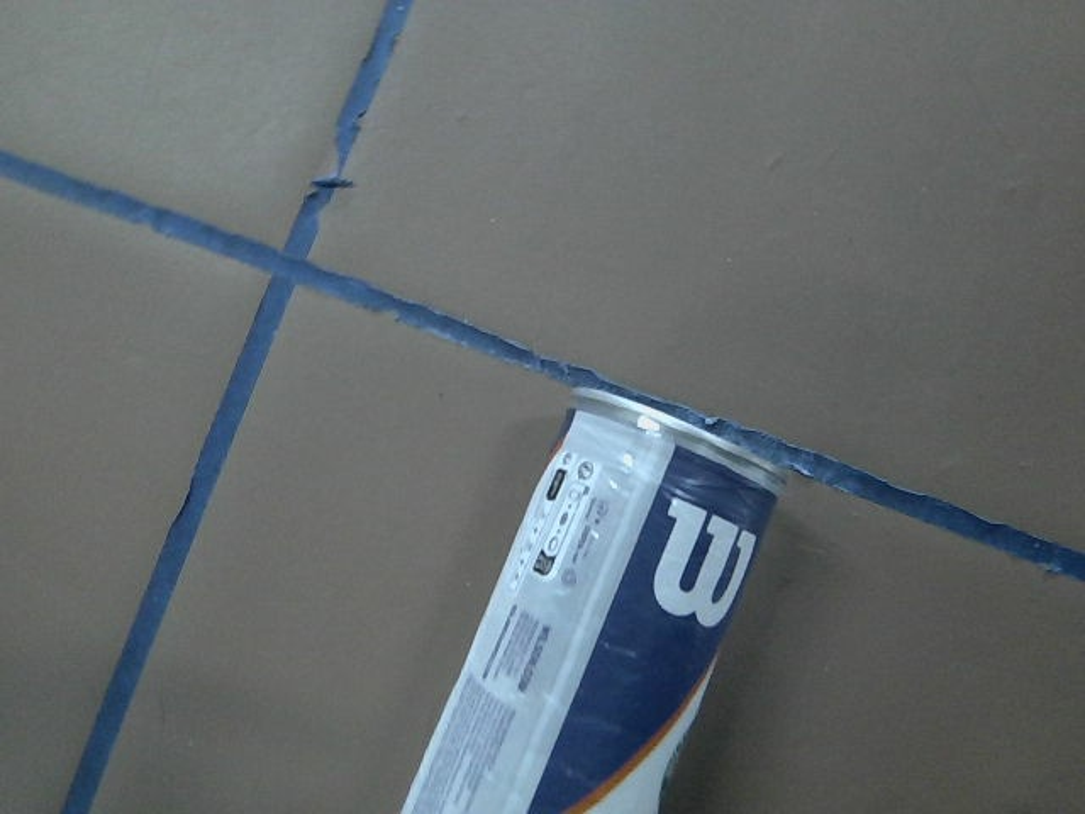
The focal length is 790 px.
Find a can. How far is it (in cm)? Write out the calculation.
Position in the image: (578, 691)
Opposite edges: (492, 596), (706, 681)
Size in the image = sqrt((706 - 492)**2 + (681 - 596)**2) = 230 px
Physical size ~ 7.0 cm
Distance = focal length * physical size / size in the image = 790 * 7.0 / 230 = 24.0 cm
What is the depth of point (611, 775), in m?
0.227
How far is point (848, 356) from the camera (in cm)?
30.4
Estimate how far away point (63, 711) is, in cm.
30.1
